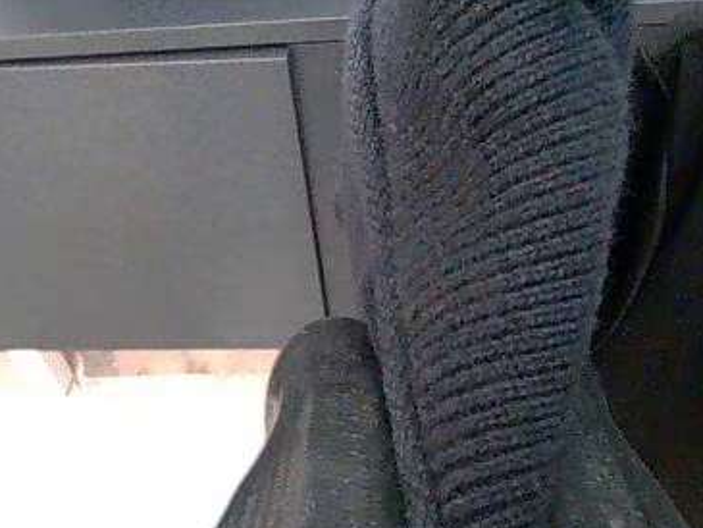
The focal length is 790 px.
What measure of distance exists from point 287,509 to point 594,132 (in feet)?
0.124

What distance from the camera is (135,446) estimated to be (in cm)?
94.2

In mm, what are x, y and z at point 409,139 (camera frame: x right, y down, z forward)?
(5, -10, 66)

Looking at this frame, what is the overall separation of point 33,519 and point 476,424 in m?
0.954

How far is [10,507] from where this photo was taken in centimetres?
90.1

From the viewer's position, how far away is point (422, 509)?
6.0cm

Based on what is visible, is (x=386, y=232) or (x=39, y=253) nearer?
(x=386, y=232)

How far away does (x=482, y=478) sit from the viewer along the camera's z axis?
5.9 centimetres

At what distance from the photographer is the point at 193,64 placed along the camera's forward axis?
1.675ft

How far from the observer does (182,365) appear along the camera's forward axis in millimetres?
1015

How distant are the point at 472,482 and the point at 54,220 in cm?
62.1

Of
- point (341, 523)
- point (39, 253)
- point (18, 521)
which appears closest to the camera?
point (341, 523)

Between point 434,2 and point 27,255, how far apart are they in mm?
662

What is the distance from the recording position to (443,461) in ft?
0.198

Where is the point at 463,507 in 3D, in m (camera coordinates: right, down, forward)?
(0.009, 0.019, 0.059)

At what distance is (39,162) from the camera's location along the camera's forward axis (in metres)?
0.582

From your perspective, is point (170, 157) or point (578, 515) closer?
point (578, 515)

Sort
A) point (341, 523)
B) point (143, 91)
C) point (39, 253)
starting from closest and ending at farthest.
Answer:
point (341, 523)
point (143, 91)
point (39, 253)

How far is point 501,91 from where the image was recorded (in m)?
0.061

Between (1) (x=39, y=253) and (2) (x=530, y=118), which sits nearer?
(2) (x=530, y=118)

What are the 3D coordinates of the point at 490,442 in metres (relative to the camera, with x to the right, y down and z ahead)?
(0.011, 0.014, 0.059)
